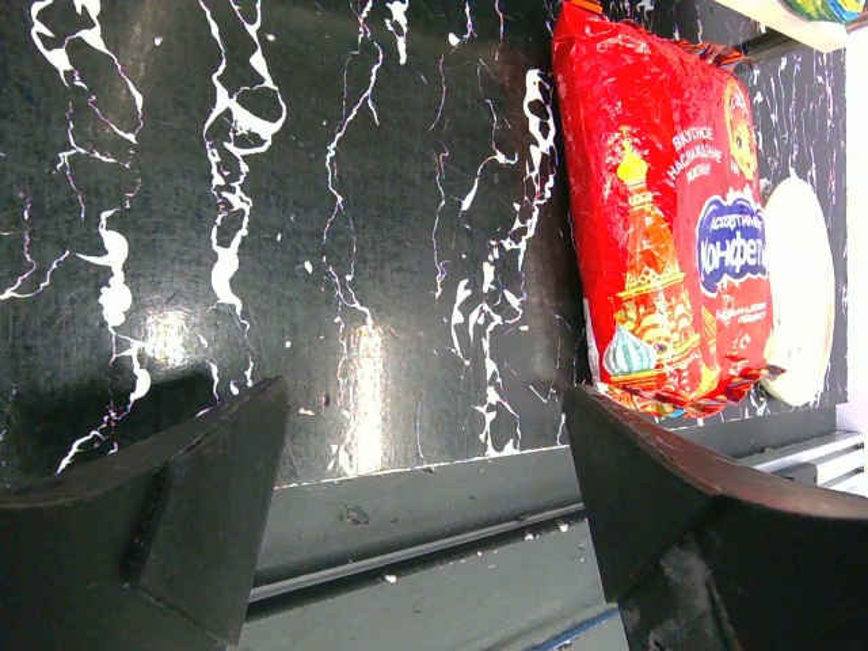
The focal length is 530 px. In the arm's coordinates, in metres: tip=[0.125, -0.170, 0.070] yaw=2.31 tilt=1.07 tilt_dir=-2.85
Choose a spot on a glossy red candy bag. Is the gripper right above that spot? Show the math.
Glossy red candy bag: pixel (658, 121)
Spot straight below the gripper: (322, 385)
Error right in the picture ≈ 0.160 m
Error up in the picture ≈ 0.133 m
Picture right, in the arm's axes = (cos(yaw), sin(yaw)) = (cos(2.31), sin(2.31)) = (-0.674, 0.739)
Picture up, in the arm's axes = (-sin(yaw), cos(yaw)) = (-0.739, -0.674)
Move = error right · picture right + error up · picture up = 0.160 · (-0.674, 0.739) + 0.133 · (-0.739, -0.674) = (-0.206, 0.029) m
Target = tip + move = (0.125, -0.170) + (-0.206, 0.029) = (-0.081, -0.141) m
Distance to move = √((-0.206)² + 0.029²) = 0.208 m
Lined up (within 0.02 m)? 0.208 ≥ 0.02, so no
